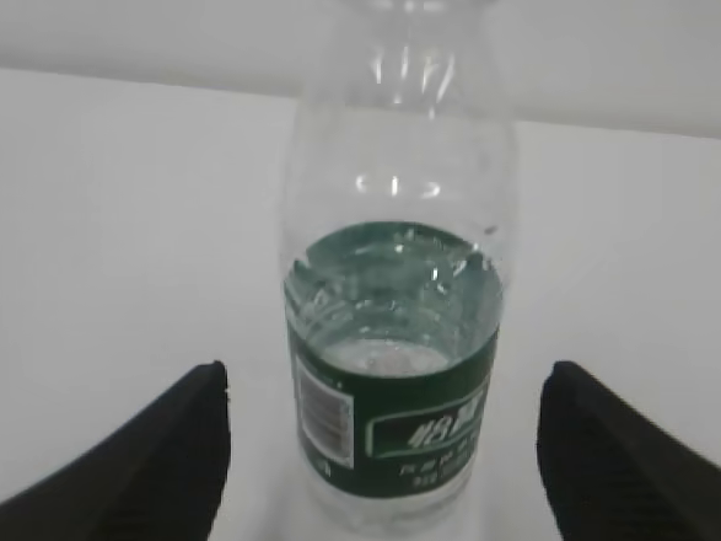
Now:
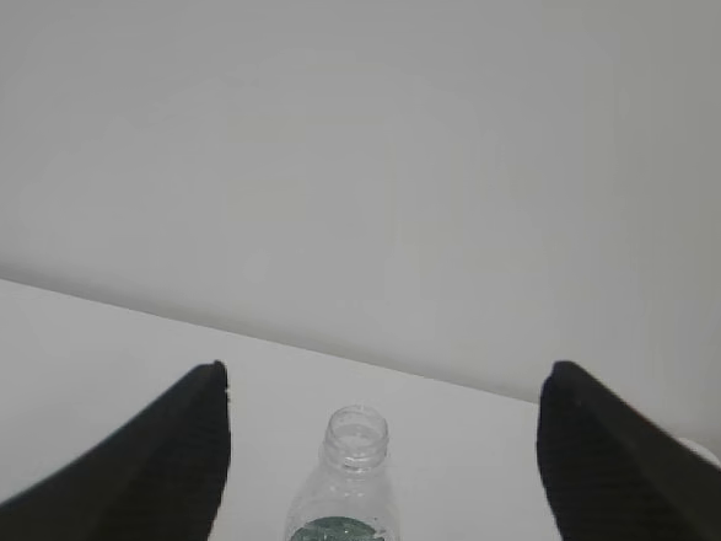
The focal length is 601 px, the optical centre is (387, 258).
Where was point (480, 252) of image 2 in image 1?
out of view
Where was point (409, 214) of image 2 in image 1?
out of view
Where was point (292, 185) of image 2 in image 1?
out of view
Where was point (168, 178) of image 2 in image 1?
out of view
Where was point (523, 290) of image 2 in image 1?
out of view
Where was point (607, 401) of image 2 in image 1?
on the gripper
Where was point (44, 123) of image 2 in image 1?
out of view
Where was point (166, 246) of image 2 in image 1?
out of view
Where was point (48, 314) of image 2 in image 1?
out of view
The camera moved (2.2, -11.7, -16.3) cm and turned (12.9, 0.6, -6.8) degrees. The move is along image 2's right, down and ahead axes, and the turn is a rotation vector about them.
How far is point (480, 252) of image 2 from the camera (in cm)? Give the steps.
Same point in image 1: out of view, so can't triangulate
Estimated depth ≈ 55.7 cm
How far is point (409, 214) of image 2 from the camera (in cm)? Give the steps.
Same point in image 1: out of view, so can't triangulate
Estimated depth ≈ 55.4 cm
